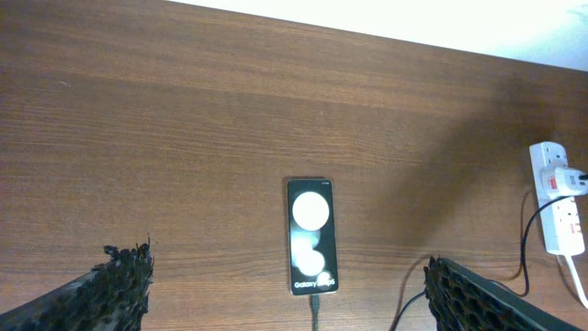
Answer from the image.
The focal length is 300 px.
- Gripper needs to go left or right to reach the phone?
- It's right for the phone.
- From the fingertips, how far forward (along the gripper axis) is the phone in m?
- Around 0.297 m forward.
